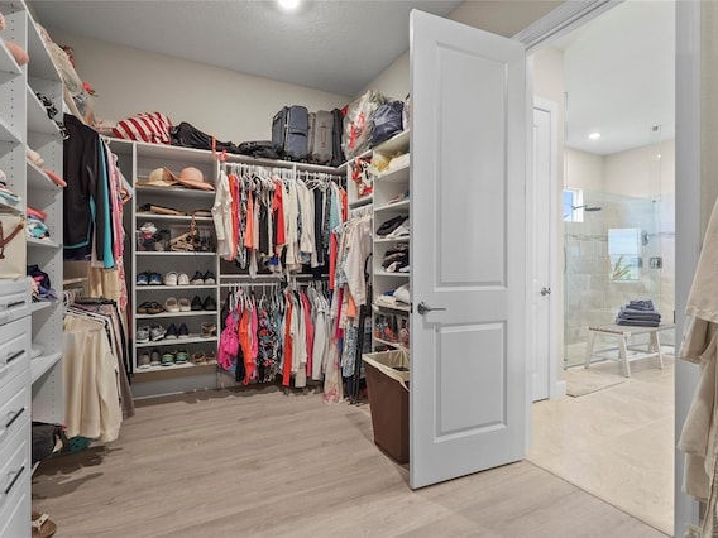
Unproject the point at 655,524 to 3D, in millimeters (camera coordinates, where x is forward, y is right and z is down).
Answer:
(1544, 1230, 1063)

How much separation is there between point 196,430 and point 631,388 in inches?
143

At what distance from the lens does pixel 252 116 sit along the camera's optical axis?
354cm

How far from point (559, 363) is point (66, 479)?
3.42 m

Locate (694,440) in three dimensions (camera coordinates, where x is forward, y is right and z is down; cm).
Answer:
(110, 100, 51)

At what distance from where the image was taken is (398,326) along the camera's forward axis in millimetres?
2593

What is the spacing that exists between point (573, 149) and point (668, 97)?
1.70 metres

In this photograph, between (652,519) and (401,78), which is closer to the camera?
(652,519)

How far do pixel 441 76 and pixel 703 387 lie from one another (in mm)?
1618

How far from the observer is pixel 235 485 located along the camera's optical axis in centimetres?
184

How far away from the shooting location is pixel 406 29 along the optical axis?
2.85 metres

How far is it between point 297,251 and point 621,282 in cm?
403

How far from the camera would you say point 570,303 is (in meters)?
3.97

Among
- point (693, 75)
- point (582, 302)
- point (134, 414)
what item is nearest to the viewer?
point (693, 75)

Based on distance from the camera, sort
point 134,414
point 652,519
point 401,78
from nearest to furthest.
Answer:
point 652,519 → point 134,414 → point 401,78

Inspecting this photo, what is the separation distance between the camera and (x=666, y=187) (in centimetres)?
461

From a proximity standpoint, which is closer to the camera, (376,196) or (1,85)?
(1,85)

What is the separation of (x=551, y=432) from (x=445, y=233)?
5.35ft

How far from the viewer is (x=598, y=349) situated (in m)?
4.15

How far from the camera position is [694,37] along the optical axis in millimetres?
1328

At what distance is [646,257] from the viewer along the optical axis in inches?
182

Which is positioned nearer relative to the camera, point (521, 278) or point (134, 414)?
point (521, 278)

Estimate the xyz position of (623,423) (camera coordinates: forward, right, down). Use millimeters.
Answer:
(2588, 1842, 1077)
